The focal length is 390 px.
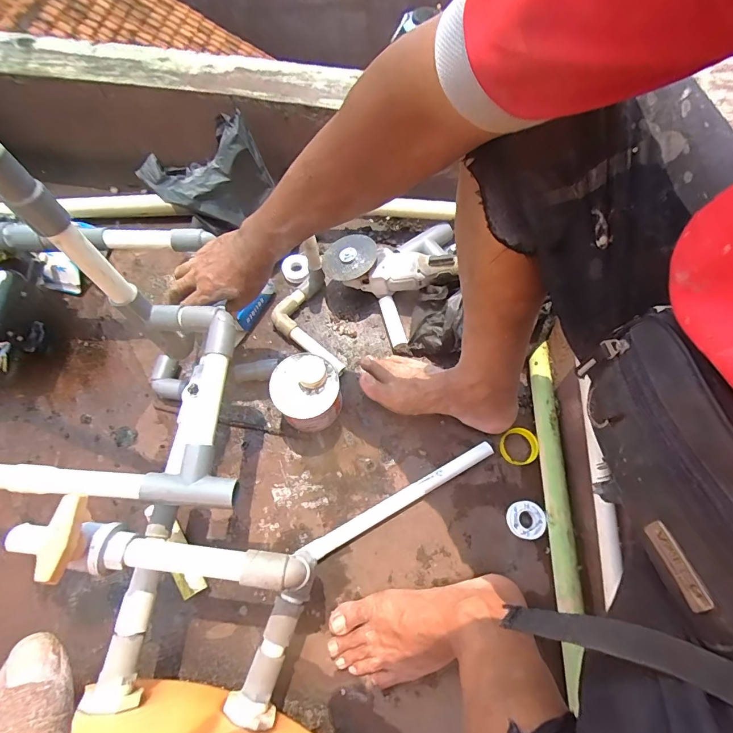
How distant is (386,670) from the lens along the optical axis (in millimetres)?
500

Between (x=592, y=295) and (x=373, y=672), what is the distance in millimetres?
516

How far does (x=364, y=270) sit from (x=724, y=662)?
58.0cm

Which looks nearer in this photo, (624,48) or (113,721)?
(624,48)

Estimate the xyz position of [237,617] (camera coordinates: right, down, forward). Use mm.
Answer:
(-177, 345, 540)

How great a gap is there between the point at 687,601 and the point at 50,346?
0.887 m

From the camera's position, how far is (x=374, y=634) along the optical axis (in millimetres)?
507

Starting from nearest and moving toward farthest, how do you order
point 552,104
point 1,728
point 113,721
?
point 1,728 → point 552,104 → point 113,721

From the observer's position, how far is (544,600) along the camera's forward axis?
1.794 ft

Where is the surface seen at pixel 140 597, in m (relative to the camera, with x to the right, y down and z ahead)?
(-0.253, 0.258, 0.440)

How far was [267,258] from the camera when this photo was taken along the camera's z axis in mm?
472

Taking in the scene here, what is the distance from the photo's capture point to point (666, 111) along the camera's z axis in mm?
292

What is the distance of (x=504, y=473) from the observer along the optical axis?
614 mm

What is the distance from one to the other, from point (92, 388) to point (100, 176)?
45.6 cm

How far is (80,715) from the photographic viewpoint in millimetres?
378

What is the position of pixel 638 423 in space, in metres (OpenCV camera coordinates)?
(0.168, 0.035, 0.243)

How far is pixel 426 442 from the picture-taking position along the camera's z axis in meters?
0.633

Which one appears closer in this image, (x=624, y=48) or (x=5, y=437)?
(x=624, y=48)

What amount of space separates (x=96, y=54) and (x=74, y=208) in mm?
265

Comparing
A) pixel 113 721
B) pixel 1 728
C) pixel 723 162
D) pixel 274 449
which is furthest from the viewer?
pixel 274 449

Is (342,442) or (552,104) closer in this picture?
(552,104)

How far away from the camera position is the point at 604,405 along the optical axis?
27.0cm

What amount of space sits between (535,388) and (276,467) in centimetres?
43.3
